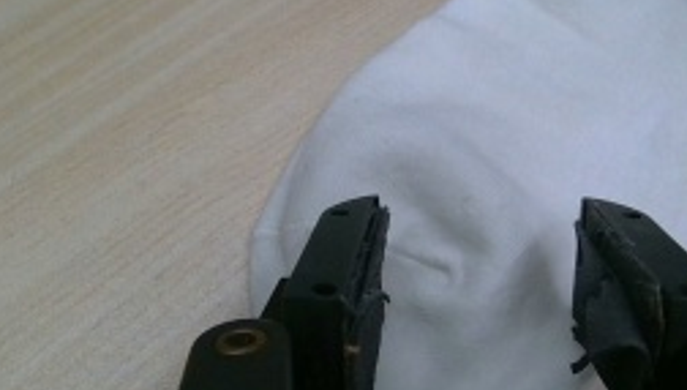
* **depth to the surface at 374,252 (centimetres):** 8.7
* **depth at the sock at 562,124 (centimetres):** 12.2
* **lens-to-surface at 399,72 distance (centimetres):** 12.7
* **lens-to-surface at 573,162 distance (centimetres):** 11.6
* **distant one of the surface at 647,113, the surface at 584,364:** surface at 647,113
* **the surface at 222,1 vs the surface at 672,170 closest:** surface at 672,170
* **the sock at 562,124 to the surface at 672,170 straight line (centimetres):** 2.5
